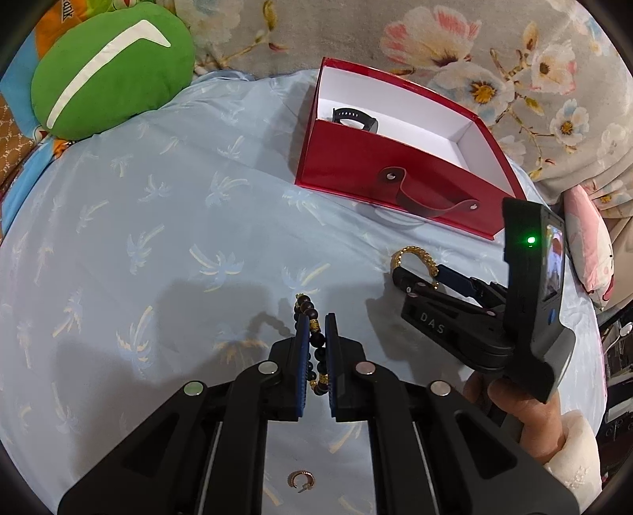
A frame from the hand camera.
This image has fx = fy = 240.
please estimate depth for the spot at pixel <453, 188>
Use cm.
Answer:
25.1 cm
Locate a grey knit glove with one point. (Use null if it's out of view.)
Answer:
null
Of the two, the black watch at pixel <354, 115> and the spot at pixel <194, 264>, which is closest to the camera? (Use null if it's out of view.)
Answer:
the spot at pixel <194, 264>
